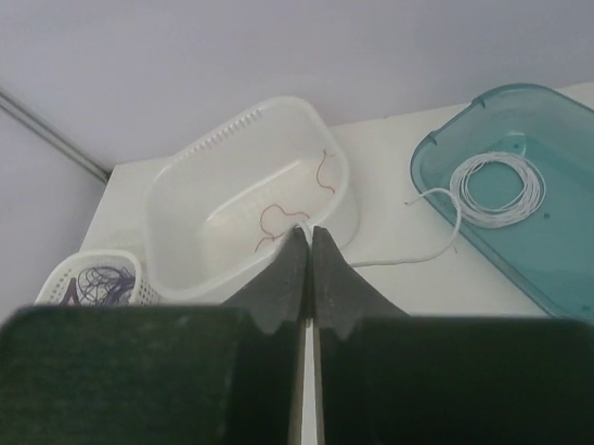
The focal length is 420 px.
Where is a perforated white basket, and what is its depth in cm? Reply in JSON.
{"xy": [268, 173], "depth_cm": 83.1}
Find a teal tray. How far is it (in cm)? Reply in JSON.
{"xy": [581, 256], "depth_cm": 56.3}
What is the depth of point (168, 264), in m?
0.67
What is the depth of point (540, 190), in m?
0.63
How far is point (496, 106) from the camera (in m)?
0.67
